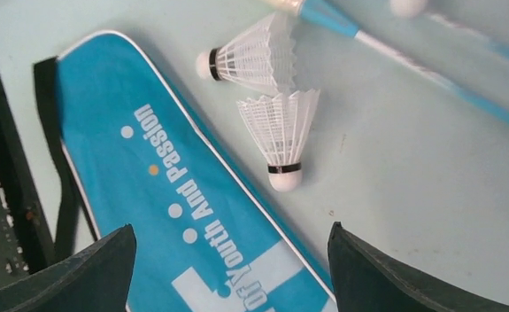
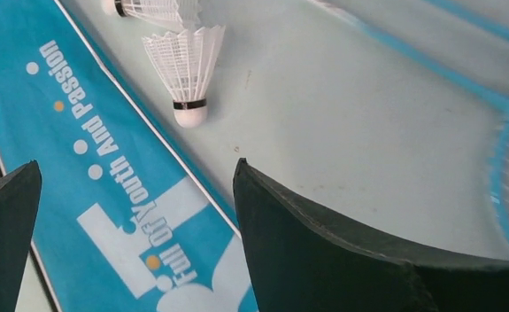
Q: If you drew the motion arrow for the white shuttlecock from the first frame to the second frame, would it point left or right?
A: Left
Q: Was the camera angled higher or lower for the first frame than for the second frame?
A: Higher
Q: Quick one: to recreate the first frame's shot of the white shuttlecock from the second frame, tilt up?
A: Yes
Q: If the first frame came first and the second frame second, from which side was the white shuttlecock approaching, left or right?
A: Right
